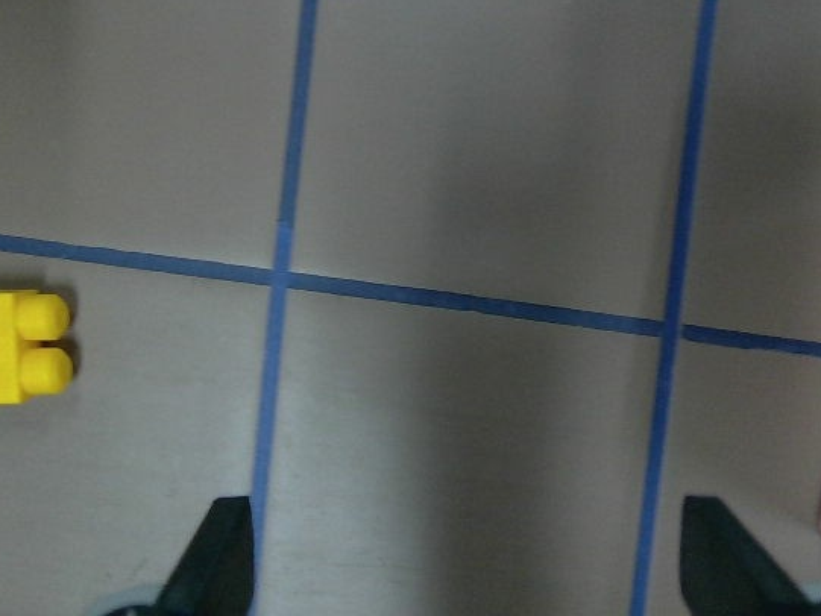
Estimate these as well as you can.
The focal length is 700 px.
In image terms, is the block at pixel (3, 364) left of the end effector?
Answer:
yes
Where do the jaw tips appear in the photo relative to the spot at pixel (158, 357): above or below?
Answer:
The jaw tips appear below the spot at pixel (158, 357) in the photo.
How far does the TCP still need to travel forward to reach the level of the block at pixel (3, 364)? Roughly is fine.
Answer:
23 centimetres ahead.
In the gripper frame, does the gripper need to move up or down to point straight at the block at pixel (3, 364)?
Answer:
Move the gripper down.
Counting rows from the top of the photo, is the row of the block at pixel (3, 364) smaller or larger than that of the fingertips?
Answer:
The row number is smaller for the block at pixel (3, 364).
